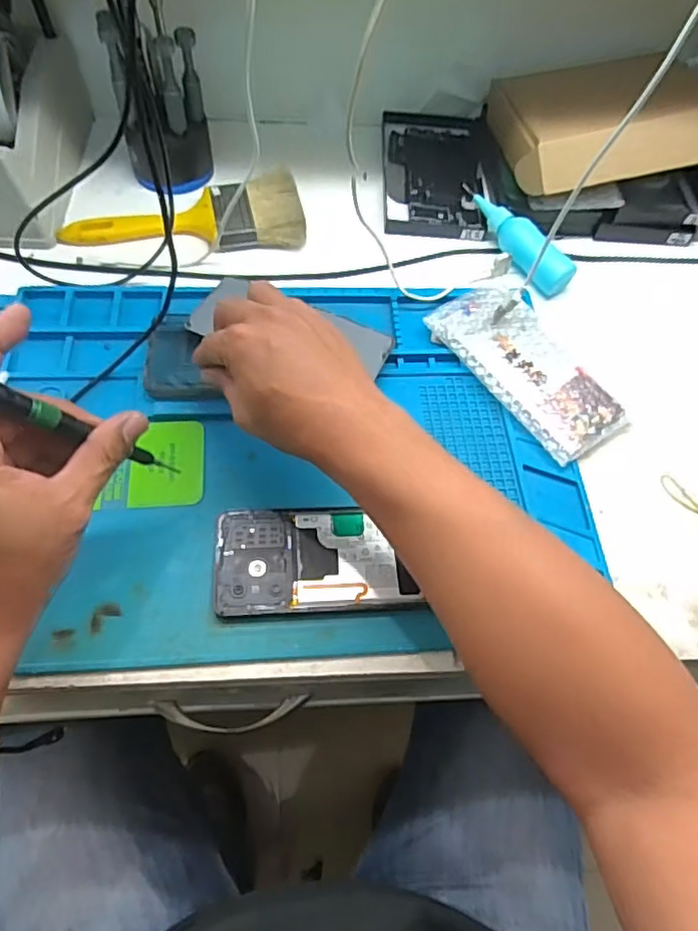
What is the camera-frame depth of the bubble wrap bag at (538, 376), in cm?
50.3
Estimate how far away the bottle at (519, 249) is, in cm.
57.5
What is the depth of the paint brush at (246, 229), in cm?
56.2
